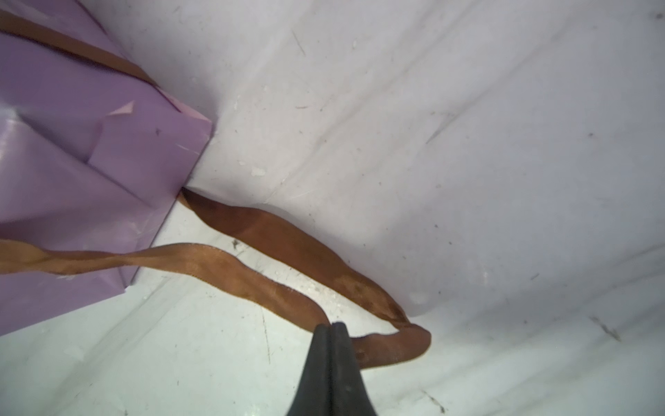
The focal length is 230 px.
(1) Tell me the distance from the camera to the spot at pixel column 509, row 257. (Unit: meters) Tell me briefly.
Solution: Around 0.108 metres.
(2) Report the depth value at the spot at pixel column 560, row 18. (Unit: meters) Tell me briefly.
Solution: About 0.094 metres.
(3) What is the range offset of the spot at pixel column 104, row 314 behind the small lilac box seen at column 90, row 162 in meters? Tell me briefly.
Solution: 0.089 metres farther.
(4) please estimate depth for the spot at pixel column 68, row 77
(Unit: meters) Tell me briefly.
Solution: 0.097 metres or so.
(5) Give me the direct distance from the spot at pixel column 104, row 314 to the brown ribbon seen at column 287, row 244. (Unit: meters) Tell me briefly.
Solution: Estimated: 0.183 metres.
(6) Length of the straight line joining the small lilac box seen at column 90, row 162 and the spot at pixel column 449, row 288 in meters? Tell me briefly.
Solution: Just about 0.176 metres.
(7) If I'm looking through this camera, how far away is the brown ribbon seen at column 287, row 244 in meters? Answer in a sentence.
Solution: Its depth is about 0.133 metres.
